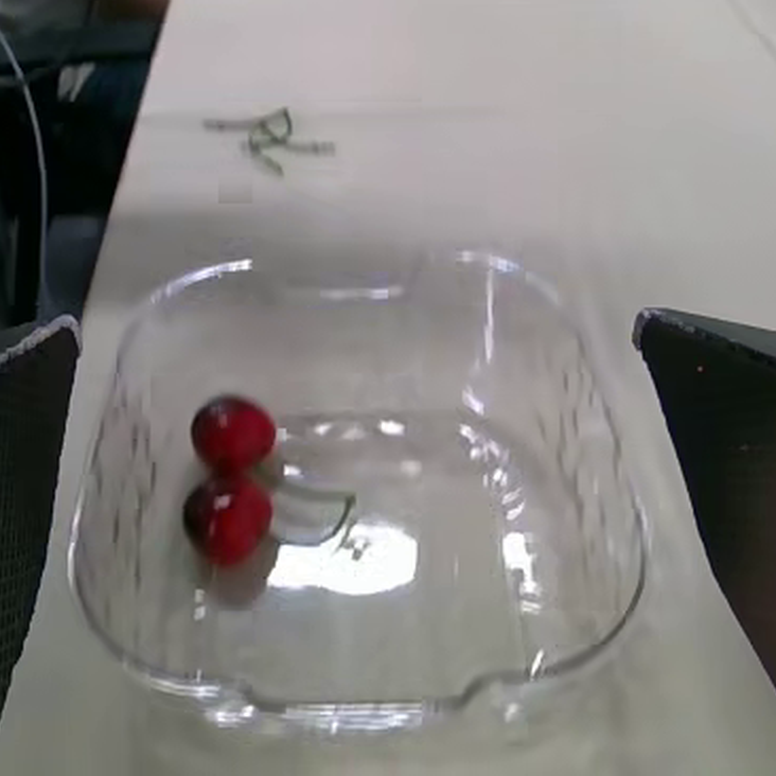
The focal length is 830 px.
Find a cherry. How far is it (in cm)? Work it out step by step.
Pixel: (227, 514)
Edge pixels: (198, 547), (259, 485)
Apparent size = sqrt((259 - 198)^2 + (547 - 485)^2) = 87 px
True size: about 3.0 cm
Distance = focal length * true size / apparent size = 830 * 3.0 / 87 = 28.6 cm
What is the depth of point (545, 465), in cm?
30.7
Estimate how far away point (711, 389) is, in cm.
8.5
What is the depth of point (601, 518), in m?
0.284
